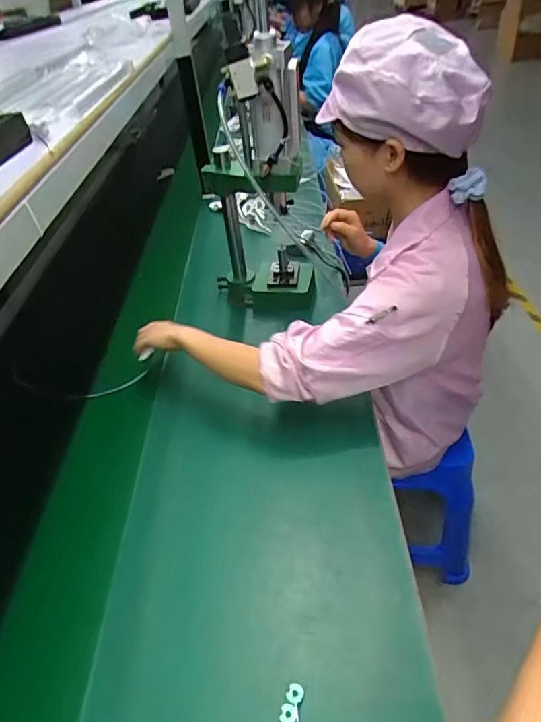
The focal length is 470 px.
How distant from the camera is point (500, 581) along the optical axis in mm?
1267

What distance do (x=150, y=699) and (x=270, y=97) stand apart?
0.832m

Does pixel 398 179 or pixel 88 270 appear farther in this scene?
pixel 88 270

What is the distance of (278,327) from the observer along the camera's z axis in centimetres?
101.6

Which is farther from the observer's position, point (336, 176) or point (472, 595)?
point (336, 176)

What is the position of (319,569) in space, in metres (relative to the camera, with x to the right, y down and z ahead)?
(0.064, 0.268, 0.610)

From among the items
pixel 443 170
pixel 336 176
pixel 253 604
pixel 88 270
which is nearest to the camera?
pixel 253 604

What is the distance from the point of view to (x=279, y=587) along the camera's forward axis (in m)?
0.595

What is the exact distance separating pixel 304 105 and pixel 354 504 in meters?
1.736

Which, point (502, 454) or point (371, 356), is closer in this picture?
point (371, 356)

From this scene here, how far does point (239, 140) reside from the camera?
2.700 feet

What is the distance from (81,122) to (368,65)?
381 mm

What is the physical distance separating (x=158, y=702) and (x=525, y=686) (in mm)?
366

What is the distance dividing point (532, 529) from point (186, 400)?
1118 millimetres

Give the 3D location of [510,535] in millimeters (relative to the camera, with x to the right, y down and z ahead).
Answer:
(689, 500, 1361)

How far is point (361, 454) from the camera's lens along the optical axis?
0.755 meters

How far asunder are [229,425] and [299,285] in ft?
1.237

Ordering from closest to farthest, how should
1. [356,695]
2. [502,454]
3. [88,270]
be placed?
[356,695], [88,270], [502,454]

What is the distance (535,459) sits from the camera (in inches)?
64.57

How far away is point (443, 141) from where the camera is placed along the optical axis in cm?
61.8

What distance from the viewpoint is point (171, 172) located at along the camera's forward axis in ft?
5.413

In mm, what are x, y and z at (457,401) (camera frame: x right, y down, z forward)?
(364, 78, 924)

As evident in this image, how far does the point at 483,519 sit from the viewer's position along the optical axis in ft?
4.562
